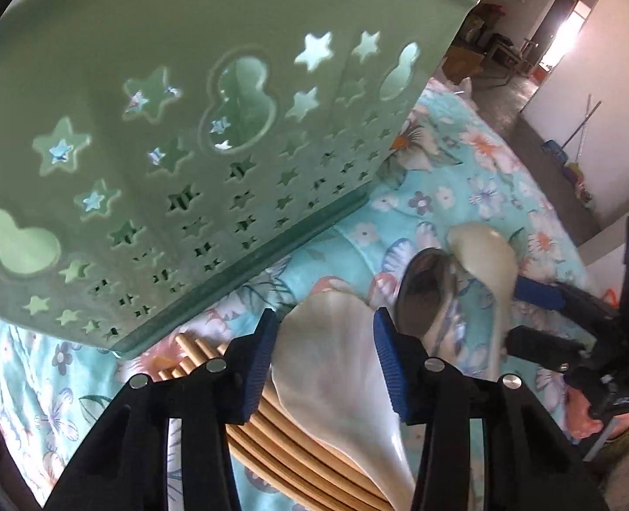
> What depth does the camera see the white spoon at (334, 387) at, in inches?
The camera is 4.7 inches from the white spoon at (334, 387).
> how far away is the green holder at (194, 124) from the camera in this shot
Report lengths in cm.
The camera is 4.8 centimetres from the green holder at (194, 124).
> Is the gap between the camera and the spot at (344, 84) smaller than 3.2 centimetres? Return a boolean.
false
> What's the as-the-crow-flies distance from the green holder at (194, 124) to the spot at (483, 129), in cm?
Approximately 30.4 centimetres.
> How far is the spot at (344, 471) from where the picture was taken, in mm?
About 101 millimetres.
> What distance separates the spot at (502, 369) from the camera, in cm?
Roughly 13.4 centimetres.
